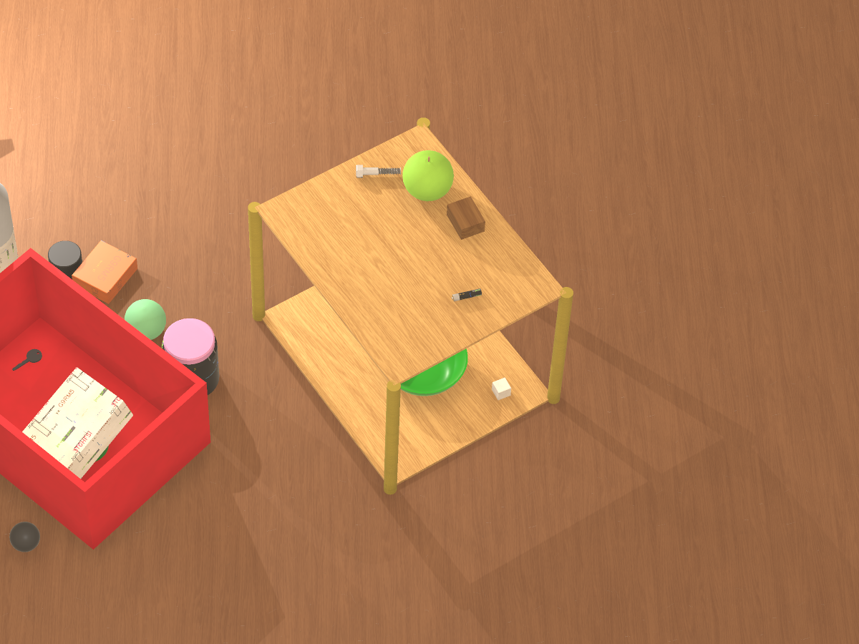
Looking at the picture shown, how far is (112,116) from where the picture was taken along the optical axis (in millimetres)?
4555

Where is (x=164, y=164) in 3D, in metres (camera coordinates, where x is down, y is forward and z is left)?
(-0.267, 4.500, 0.448)

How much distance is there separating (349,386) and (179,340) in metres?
0.29

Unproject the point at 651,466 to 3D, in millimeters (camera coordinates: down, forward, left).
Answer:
(227, 4186, -349)

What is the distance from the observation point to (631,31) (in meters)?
4.70

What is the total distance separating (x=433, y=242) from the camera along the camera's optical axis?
4.06 metres

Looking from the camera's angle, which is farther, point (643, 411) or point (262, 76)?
point (262, 76)

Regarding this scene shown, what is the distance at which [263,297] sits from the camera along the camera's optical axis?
427.6cm

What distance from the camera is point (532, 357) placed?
429.7 centimetres

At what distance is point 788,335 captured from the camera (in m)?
4.34

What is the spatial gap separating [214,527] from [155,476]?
0.392 feet

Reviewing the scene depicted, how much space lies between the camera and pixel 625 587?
406.1 cm

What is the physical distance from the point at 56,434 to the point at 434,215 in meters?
0.67

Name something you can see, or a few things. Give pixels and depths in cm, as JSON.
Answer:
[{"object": "cube", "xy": [501, 388], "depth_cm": 422.7}, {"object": "bolt", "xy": [375, 171], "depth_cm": 411.6}]

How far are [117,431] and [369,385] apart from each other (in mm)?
412

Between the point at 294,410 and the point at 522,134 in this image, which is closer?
the point at 294,410

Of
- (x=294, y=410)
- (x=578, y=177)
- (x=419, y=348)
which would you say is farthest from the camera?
(x=578, y=177)

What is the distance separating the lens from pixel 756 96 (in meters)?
4.62
